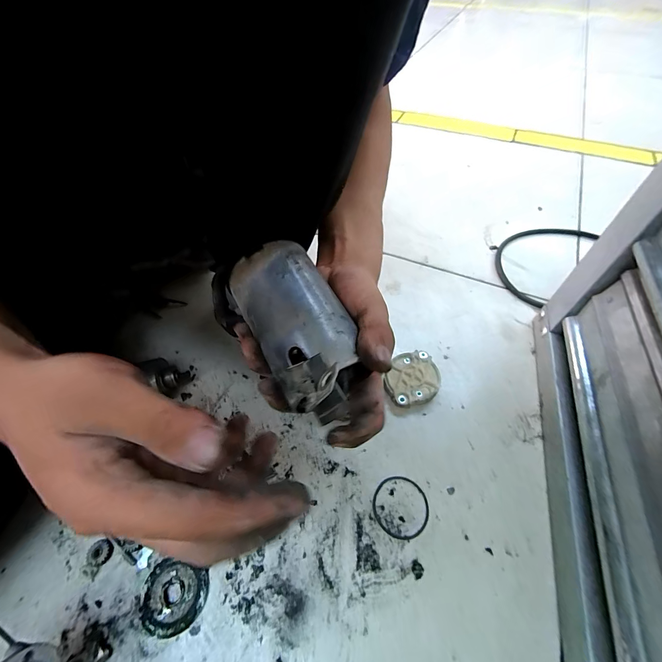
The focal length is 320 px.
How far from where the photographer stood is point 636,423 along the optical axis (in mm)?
257

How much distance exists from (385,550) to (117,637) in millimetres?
243

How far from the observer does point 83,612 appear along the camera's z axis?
0.282 m

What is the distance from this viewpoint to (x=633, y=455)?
0.249 meters

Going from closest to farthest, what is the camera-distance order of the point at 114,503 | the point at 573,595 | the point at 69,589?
the point at 114,503, the point at 573,595, the point at 69,589

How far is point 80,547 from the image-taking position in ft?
1.016

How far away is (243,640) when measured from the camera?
0.268m

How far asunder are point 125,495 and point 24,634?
315 mm

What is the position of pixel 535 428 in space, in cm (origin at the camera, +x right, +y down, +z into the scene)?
(24.0, 11.4, 37.2)

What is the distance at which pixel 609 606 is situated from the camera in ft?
0.751

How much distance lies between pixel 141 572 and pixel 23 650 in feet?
0.292

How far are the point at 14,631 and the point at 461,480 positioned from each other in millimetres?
431

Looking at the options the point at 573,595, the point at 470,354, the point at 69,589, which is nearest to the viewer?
the point at 573,595

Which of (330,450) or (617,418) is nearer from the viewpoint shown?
(617,418)

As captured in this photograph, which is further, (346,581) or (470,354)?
(470,354)

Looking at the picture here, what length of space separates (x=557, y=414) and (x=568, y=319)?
11.5 centimetres

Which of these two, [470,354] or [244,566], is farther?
[470,354]

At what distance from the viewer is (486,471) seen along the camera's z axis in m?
0.347

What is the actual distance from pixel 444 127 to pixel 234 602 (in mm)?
1074

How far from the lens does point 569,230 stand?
0.590 metres

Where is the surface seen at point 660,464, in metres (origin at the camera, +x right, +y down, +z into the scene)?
(0.238, 0.097, 0.228)

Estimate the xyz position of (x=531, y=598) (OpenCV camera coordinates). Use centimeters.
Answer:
(17.8, 23.7, 28.0)

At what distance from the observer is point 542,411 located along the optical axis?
382mm
